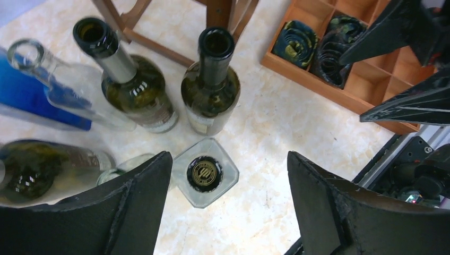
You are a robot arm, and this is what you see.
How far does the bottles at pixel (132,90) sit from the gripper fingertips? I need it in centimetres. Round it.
about 16 centimetres

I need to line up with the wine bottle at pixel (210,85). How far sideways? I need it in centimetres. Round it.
left: 2 centimetres

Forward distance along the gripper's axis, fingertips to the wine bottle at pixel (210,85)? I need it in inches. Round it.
about 4 inches

